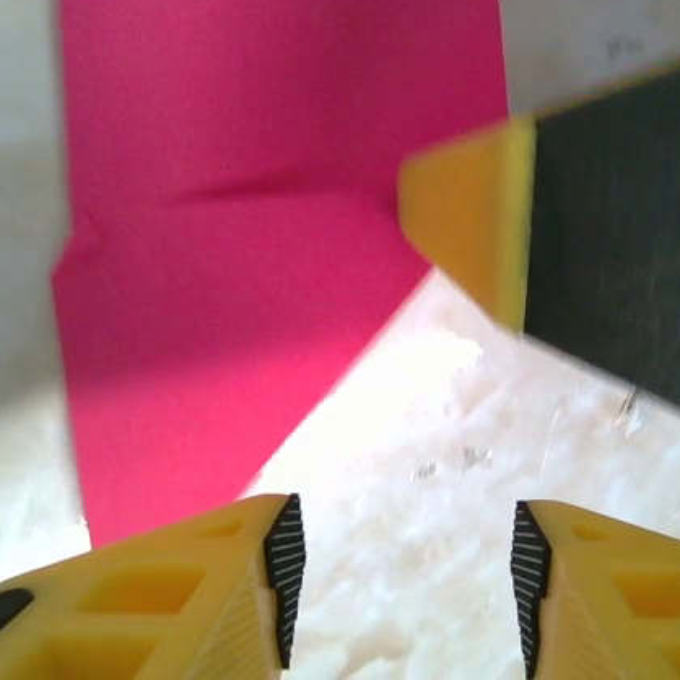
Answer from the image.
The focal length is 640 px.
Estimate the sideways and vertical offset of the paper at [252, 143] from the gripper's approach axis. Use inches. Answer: Move the gripper 1.3 in to the left and 1.6 in up.
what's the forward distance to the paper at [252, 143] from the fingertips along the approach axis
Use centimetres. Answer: 6.9 cm from the fingertips.
